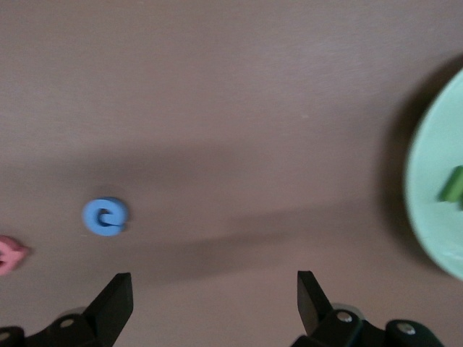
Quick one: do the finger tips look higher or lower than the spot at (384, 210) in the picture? In the picture, the finger tips appear lower than the spot at (384, 210).
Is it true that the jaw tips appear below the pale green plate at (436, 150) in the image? Yes.
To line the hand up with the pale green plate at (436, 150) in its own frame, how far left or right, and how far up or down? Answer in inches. Move 7 inches to the right and 3 inches up.
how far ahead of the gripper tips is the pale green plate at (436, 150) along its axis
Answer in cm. Approximately 6 centimeters.
